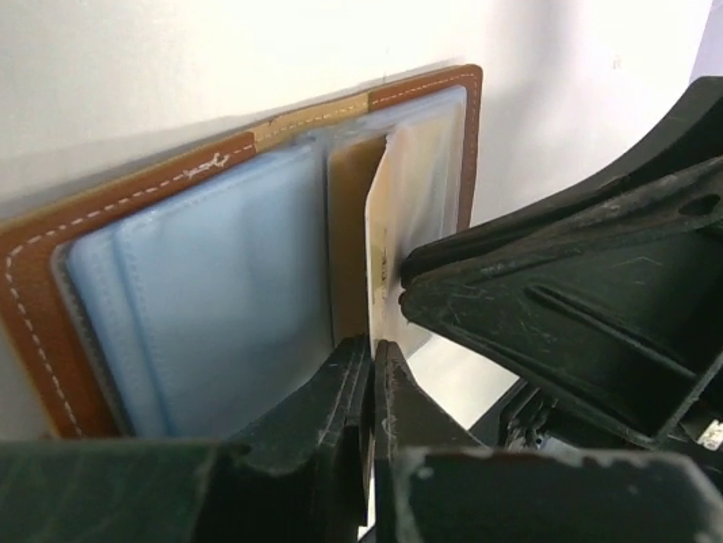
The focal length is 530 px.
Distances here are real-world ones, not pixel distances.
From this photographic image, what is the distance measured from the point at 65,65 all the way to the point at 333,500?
8.3 cm

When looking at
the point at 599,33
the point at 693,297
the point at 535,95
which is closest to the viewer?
the point at 693,297

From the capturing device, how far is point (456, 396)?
0.906ft

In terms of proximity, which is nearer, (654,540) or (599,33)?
(654,540)

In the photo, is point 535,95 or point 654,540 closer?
point 654,540

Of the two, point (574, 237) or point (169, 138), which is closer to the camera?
point (169, 138)

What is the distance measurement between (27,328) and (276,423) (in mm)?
47

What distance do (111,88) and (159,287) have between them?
37 mm

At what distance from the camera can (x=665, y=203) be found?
0.13 m

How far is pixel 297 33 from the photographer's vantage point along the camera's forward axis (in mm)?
125

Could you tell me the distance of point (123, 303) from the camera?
10.1 cm

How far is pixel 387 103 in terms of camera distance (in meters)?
0.15

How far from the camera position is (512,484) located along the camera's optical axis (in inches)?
1.20

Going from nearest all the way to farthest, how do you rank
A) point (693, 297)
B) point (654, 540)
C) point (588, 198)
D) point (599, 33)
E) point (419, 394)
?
point (654, 540) < point (419, 394) < point (693, 297) < point (588, 198) < point (599, 33)

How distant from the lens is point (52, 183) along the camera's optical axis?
0.310 ft

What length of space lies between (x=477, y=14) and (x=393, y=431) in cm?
15.4

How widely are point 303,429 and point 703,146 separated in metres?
0.14

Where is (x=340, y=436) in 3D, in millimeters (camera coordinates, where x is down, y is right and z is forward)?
(25, -3, 78)

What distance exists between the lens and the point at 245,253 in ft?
0.39

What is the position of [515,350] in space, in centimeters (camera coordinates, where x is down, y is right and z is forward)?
(2.2, 4.3, 14.6)

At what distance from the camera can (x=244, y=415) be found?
13.7 centimetres

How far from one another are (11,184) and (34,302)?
0.02 m

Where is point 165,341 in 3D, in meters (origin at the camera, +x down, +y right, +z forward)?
(0.015, -0.040, 0.110)
